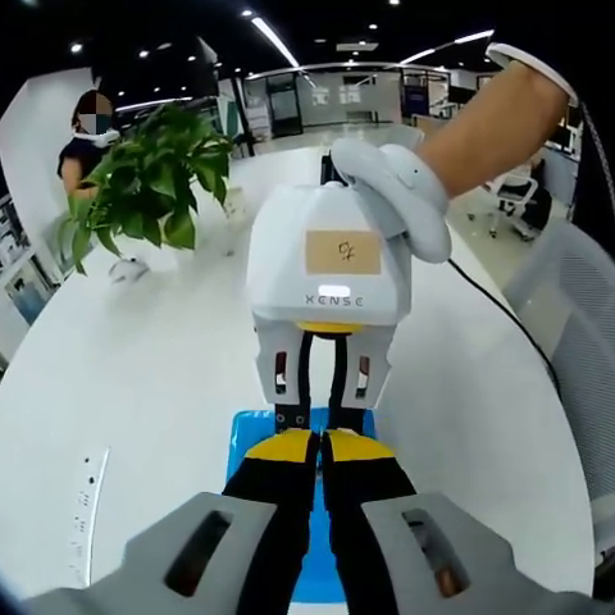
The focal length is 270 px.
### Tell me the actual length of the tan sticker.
approximately 26 millimeters

